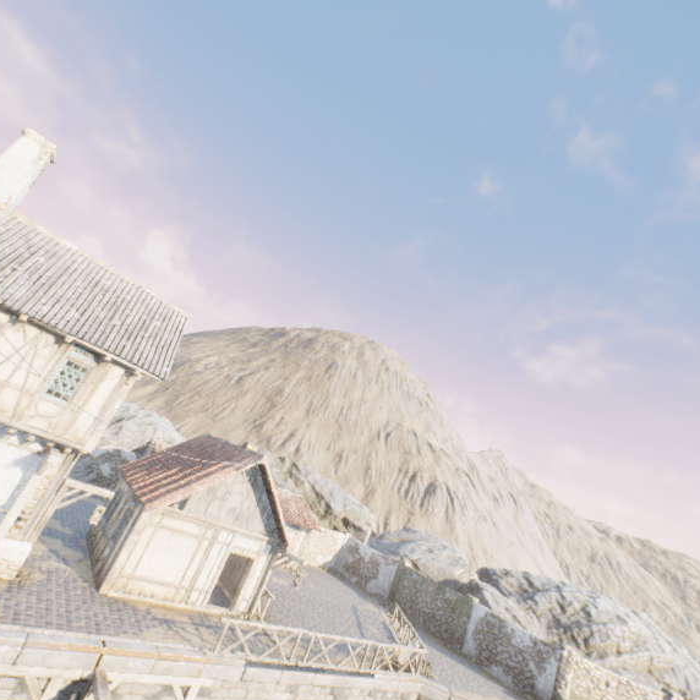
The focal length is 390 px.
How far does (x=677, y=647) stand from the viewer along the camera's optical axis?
28.7 meters

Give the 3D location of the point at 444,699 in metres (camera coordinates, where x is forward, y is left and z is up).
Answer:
(16.27, -4.11, -15.15)

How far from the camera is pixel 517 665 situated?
836 inches

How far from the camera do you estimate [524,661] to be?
21.1 meters

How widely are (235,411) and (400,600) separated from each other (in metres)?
45.3

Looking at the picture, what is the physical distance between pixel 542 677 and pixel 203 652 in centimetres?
1906

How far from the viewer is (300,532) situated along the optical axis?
27.5 meters

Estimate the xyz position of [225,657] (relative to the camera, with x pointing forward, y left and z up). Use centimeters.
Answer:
(1180, 380, -950)

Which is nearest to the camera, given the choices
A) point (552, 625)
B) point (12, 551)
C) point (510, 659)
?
point (12, 551)

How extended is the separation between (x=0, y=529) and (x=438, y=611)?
2523cm

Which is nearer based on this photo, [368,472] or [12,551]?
[12,551]

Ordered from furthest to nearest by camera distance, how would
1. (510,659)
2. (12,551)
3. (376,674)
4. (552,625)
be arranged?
(552,625) → (510,659) → (376,674) → (12,551)

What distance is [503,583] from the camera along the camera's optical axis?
31410 millimetres

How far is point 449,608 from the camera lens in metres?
25.5

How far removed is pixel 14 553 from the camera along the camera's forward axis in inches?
461

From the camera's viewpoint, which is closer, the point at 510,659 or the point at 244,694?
the point at 244,694

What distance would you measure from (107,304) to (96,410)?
3.74m

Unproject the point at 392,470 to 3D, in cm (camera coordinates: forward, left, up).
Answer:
(6514, -720, -2059)

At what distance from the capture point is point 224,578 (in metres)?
18.2

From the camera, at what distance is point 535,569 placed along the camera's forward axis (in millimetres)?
68993

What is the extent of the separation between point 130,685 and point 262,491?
710cm

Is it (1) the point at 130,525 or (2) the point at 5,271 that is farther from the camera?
(1) the point at 130,525

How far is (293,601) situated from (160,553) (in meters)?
9.42
